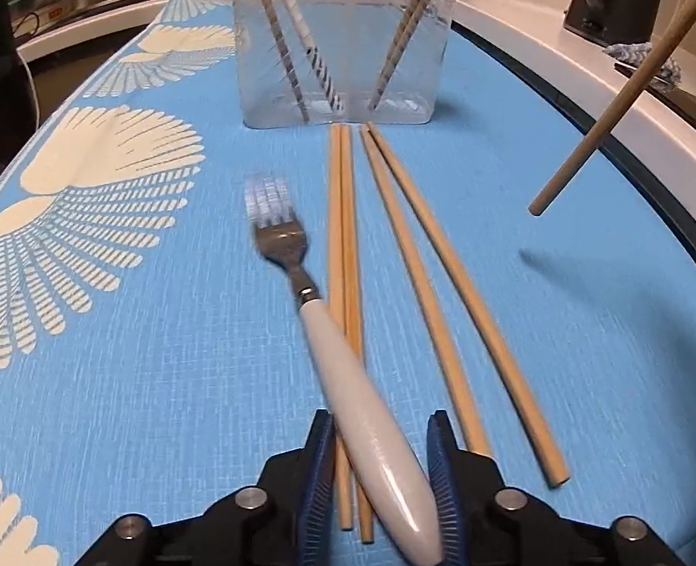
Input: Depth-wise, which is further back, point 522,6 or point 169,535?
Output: point 522,6
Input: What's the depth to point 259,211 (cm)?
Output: 19.6 centimetres
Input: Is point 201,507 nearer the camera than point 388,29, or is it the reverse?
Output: point 201,507
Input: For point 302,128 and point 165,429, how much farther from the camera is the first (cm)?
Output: 14.3 centimetres
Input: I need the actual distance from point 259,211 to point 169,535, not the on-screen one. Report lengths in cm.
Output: 15.5 centimetres
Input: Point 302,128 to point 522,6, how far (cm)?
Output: 73.4 centimetres
